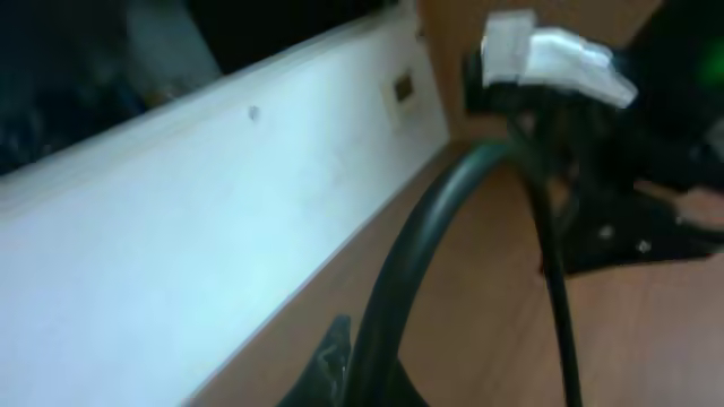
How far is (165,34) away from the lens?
0.54 metres

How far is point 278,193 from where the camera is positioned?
66.6cm

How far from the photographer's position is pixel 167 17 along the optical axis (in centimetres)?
54.1

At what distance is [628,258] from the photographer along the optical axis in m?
0.19

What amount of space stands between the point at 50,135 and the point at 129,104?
0.10m

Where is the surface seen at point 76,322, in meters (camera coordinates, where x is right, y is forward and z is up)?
(-0.362, 0.460, -0.150)

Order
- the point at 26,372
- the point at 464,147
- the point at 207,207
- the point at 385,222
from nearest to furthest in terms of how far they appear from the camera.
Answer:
the point at 26,372 → the point at 207,207 → the point at 385,222 → the point at 464,147

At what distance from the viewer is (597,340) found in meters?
0.44

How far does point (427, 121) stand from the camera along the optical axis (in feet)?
3.26

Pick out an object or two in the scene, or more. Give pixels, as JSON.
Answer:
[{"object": "black cable", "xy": [424, 242]}]

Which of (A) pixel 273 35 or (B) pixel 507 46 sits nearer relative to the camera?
(B) pixel 507 46

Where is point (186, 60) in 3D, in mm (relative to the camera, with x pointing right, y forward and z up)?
(-272, 561, 221)

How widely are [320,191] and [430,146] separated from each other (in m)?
0.41

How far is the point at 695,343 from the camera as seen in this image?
1.328ft

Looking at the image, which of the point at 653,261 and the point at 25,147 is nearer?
the point at 653,261

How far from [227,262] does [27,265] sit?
0.812 ft

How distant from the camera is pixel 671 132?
17.0 cm

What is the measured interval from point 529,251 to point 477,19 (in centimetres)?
59.2
